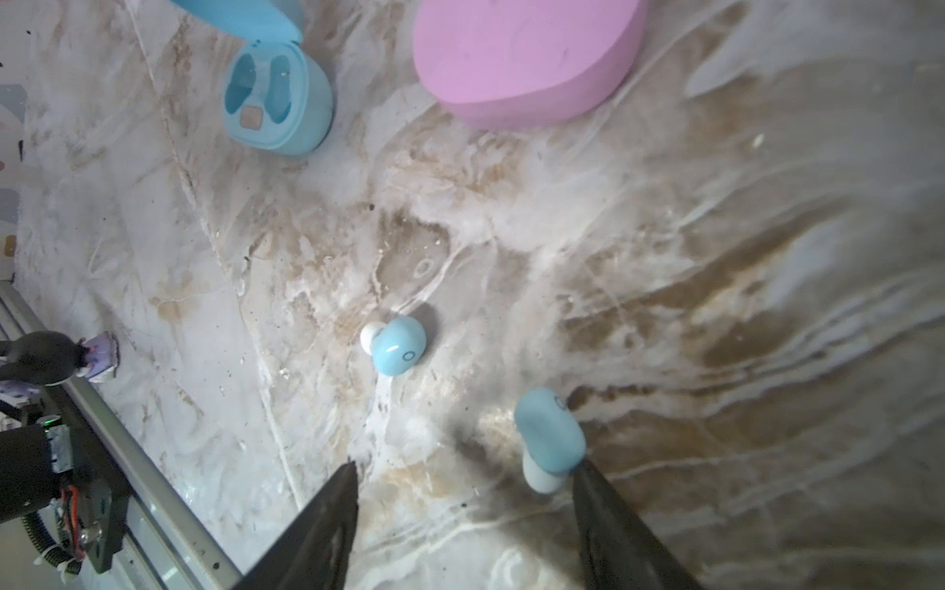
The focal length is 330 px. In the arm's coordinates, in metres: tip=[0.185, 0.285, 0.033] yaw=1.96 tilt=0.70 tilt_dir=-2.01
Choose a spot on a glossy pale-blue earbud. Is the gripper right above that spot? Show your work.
Glossy pale-blue earbud: pixel (395, 342)
Where the gripper would land: (488, 454)
Error right in the picture: about -0.027 m
Error up in the picture: about 0.035 m
Picture right, in the arm's axes = (cos(yaw), sin(yaw)) = (cos(1.96), sin(1.96)) = (-0.379, 0.925)
Picture up, in the arm's axes = (-sin(yaw), cos(yaw)) = (-0.925, -0.379)
Move = error right * picture right + error up * picture up = -0.027 * (-0.379, 0.925) + 0.035 * (-0.925, -0.379) = (-0.022, -0.038) m
Goal = tip + move = (0.185, 0.285) + (-0.022, -0.038) = (0.163, 0.247) m
Length of the move = sqrt((-0.022)^2 + (-0.038)^2) = 0.044 m
Lined up (within 0.02 m)? 0.044 >= 0.02, so no
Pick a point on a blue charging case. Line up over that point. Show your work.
Blue charging case: pixel (277, 101)
Where the gripper would land: (488, 454)
Error right in the picture: about -0.085 m
Error up in the picture: about 0.125 m
Picture right, in the arm's axes = (cos(yaw), sin(yaw)) = (cos(1.96), sin(1.96)) = (-0.379, 0.925)
Picture up, in the arm's axes = (-sin(yaw), cos(yaw)) = (-0.925, -0.379)
Move = error right * picture right + error up * picture up = -0.085 * (-0.379, 0.925) + 0.125 * (-0.925, -0.379) = (-0.083, -0.126) m
Goal = tip + move = (0.185, 0.285) + (-0.083, -0.126) = (0.102, 0.159) m
Length of the move = sqrt((-0.083)^2 + (-0.126)^2) = 0.151 m
Lined up before the move (within 0.02 m)? 0.151 >= 0.02, so no
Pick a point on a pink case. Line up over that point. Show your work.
Pink case: pixel (519, 64)
Where the gripper would land: (488, 454)
Error right in the picture: about 0.022 m
Error up in the picture: about 0.100 m
Picture right, in the arm's axes = (cos(yaw), sin(yaw)) = (cos(1.96), sin(1.96)) = (-0.379, 0.925)
Picture up, in the arm's axes = (-sin(yaw), cos(yaw)) = (-0.925, -0.379)
Move = error right * picture right + error up * picture up = 0.022 * (-0.379, 0.925) + 0.100 * (-0.925, -0.379) = (-0.101, -0.018) m
Goal = tip + move = (0.185, 0.285) + (-0.101, -0.018) = (0.084, 0.267) m
Length of the move = sqrt((-0.101)^2 + (-0.018)^2) = 0.103 m
Lined up before the move (within 0.02 m)? 0.103 >= 0.02, so no
